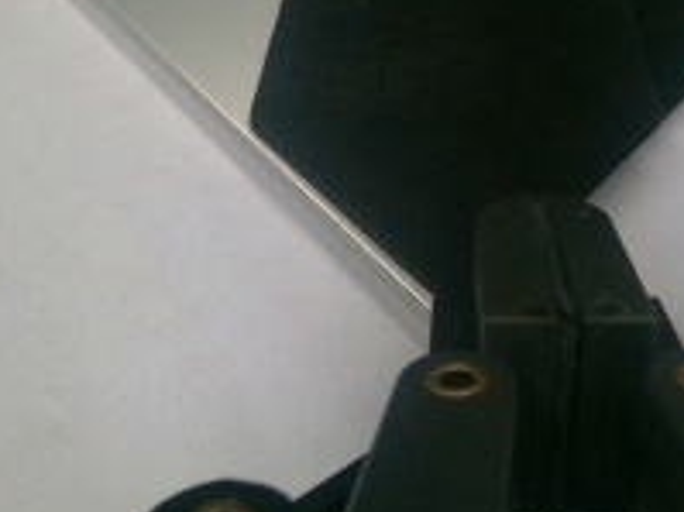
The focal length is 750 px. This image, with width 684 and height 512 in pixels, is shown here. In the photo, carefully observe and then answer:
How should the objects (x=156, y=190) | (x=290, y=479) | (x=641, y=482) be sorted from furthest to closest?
(x=156, y=190) → (x=290, y=479) → (x=641, y=482)

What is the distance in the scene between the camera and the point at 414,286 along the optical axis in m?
0.10

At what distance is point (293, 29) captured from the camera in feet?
0.41

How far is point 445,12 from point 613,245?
5.9cm

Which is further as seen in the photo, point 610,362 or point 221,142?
point 221,142

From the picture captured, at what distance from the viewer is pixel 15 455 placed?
0.11 meters

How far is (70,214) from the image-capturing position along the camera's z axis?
0.13 metres

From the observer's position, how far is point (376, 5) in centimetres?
12.7

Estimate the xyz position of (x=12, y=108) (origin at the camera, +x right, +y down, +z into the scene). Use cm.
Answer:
(-5.6, -2.6, 13.8)

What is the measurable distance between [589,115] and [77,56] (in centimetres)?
9.2

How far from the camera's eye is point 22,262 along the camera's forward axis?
125 mm

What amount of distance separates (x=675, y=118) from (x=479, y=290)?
66mm

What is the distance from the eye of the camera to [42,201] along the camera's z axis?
0.13m

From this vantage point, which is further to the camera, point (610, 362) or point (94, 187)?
point (94, 187)

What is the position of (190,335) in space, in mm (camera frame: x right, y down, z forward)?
(-21, 11, 116)

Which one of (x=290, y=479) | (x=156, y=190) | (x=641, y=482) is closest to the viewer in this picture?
(x=641, y=482)

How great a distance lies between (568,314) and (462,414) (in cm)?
1.8

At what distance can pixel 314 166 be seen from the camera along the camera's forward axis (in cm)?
12.4

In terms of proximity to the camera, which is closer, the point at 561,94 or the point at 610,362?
the point at 610,362

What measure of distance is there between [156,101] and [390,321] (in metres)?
0.06

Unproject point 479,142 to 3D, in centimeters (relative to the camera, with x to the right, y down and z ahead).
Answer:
(2.0, -1.6, 10.6)

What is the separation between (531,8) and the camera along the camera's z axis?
123 millimetres

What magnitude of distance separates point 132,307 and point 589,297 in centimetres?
7.2
